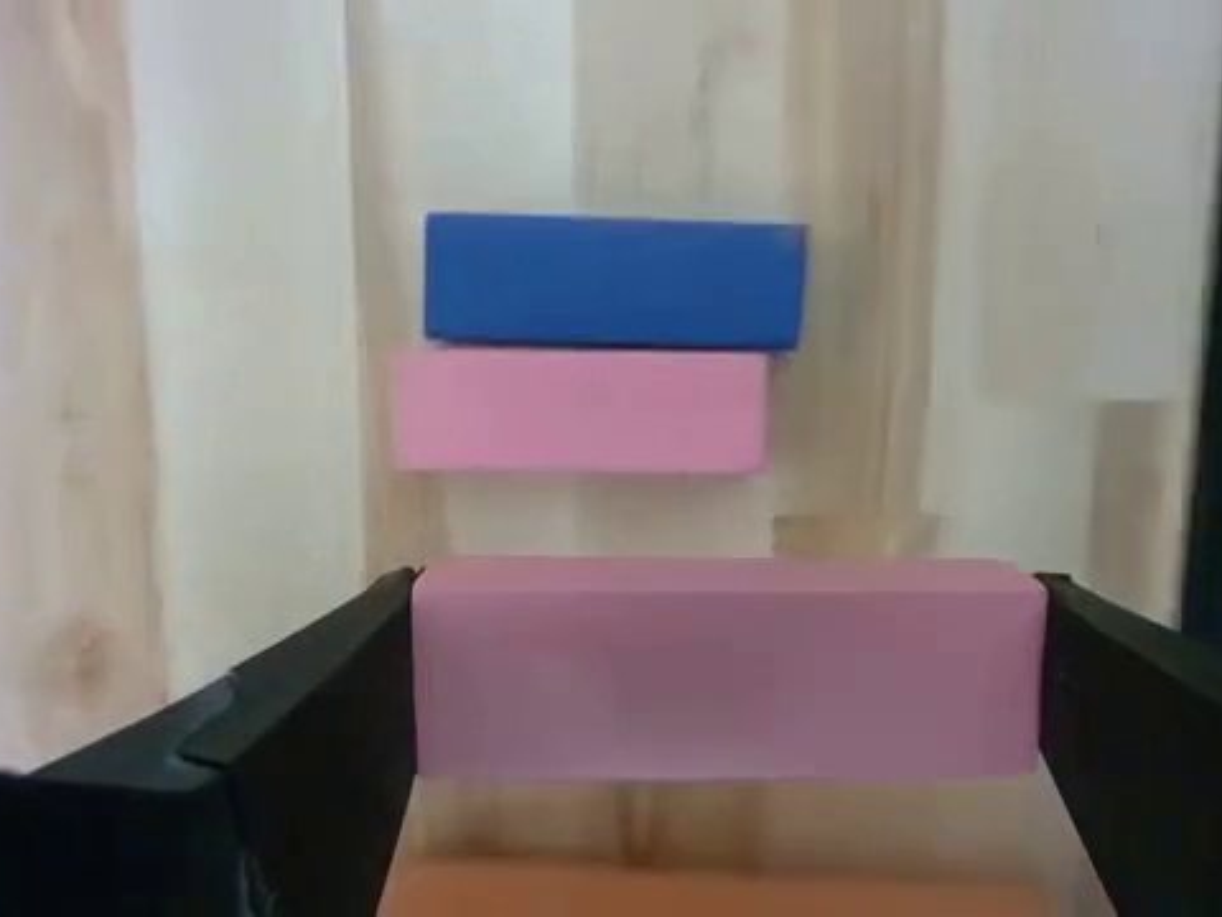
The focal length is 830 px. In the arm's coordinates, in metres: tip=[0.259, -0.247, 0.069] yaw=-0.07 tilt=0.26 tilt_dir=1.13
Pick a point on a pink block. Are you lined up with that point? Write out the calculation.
Pink block: pixel (726, 668)
Going straight down, the gripper lands at: (735, 610)
Gap right in the image ≈ -0.004 m
Gap up in the image ≈ -0.002 m
Image right, in the arm's axes = (cos(yaw), sin(yaw)) = (cos(-0.07), sin(-0.07)) = (0.998, -0.070)
Image up, in the arm's axes = (-sin(yaw), cos(yaw)) = (0.070, 0.998)
Move = gap right · image right + gap up · image up = -0.004 · (0.998, -0.070) + (-0.002) · (0.070, 0.998) = (-0.004, -0.002) m
New position = tip + move = (0.259, -0.247) + (-0.004, -0.002) = (0.255, -0.249) m
Length of the move = √((-0.004)² + (-0.002)²) = 0.004 m
Lined up (within 0.02 m)? 0.004 < 0.02, so yes
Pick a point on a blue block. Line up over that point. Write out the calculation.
Blue block: pixel (612, 281)
Going straight down, the gripper lands at: (735, 610)
Gap right in the image ≈ -0.014 m
Gap up in the image ≈ 0.049 m
Image right, in the arm's axes = (cos(yaw), sin(yaw)) = (cos(-0.07), sin(-0.07)) = (0.998, -0.070)
Image up, in the arm's axes = (-sin(yaw), cos(yaw)) = (0.070, 0.998)
Move = gap right · image right + gap up · image up = -0.014 · (0.998, -0.070) + 0.049 · (0.070, 0.998) = (-0.011, 0.050) m
New position = tip + move = (0.259, -0.247) + (-0.011, 0.050) = (0.248, -0.197) m
Length of the move = √((-0.011)² + 0.050²) = 0.051 m
Lined up before moving (within 0.02 m)? 0.051 ≥ 0.02, so no
